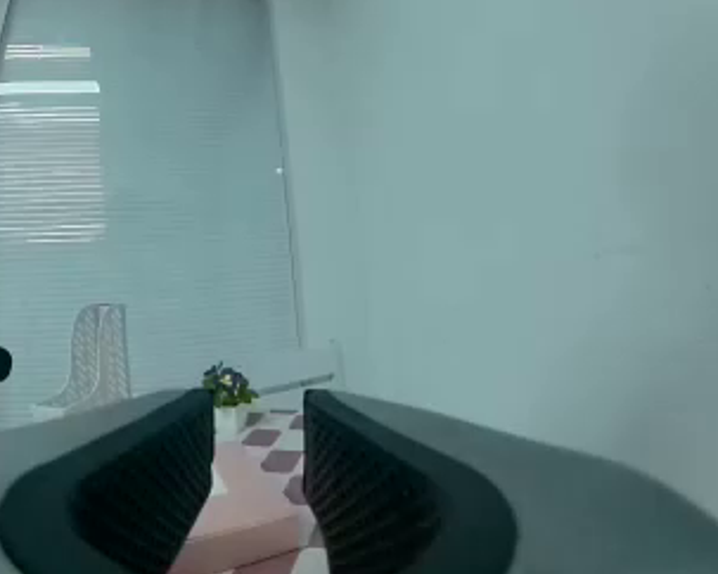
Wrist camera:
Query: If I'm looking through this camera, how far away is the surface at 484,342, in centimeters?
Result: 90.5
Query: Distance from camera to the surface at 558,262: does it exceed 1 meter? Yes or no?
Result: no
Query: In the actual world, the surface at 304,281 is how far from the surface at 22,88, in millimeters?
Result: 1224
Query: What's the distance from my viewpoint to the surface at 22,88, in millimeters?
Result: 750
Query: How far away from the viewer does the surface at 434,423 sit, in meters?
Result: 0.094
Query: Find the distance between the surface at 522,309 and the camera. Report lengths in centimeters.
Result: 80.4
